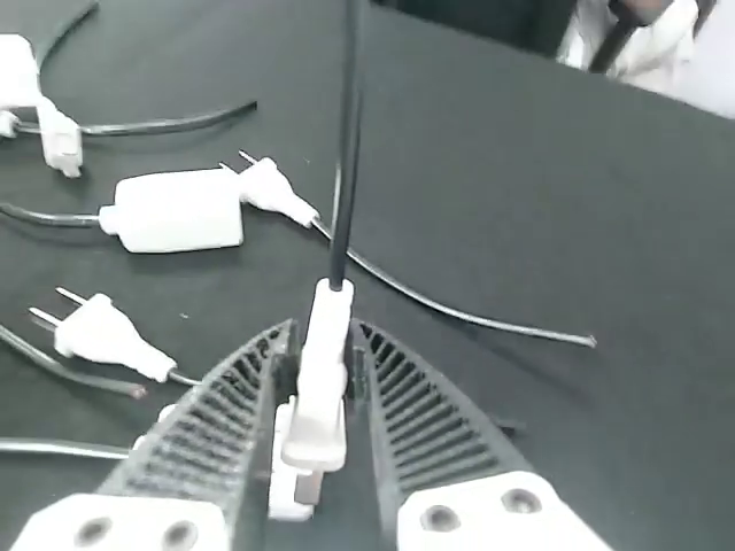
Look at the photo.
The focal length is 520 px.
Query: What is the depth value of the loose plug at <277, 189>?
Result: 22.6 cm
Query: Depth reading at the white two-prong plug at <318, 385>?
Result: 12.3 cm
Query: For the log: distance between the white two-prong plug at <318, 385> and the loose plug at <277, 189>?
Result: 12.5 cm
